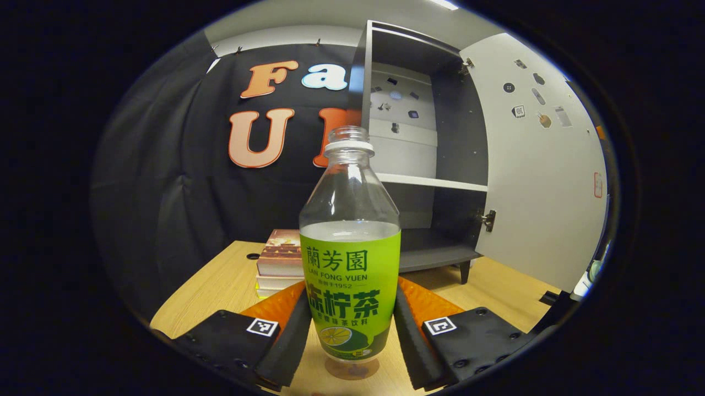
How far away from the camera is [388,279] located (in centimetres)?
9.0

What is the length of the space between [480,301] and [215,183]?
1.163 metres

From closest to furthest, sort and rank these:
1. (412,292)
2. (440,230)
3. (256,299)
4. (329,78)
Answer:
(412,292)
(256,299)
(440,230)
(329,78)

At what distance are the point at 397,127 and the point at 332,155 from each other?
592 mm

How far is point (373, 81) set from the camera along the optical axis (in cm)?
56.7

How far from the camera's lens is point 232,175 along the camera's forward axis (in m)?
0.680

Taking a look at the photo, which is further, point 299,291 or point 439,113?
point 439,113

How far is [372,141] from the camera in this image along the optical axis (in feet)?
1.908

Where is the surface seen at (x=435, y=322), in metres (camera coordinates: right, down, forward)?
(0.042, 0.069, 0.061)

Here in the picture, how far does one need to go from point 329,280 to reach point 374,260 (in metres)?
0.027

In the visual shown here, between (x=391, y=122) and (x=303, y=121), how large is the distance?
0.379 metres

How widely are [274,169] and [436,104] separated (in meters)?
0.785

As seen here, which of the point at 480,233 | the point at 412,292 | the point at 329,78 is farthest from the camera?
the point at 329,78

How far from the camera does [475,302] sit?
0.310 meters

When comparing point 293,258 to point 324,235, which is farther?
point 293,258

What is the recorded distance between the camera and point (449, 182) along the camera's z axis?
13.26 inches

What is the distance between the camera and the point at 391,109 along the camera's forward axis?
0.589 metres

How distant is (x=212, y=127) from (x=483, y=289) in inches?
53.67

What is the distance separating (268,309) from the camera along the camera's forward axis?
8.3 centimetres

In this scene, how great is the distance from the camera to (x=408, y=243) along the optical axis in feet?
1.542

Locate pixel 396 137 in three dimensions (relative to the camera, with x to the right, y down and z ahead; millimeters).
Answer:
(165, -266, 593)

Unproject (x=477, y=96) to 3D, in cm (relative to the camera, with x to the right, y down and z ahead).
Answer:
(40.2, -38.2, 35.2)

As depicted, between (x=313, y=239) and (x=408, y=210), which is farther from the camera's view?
(x=408, y=210)
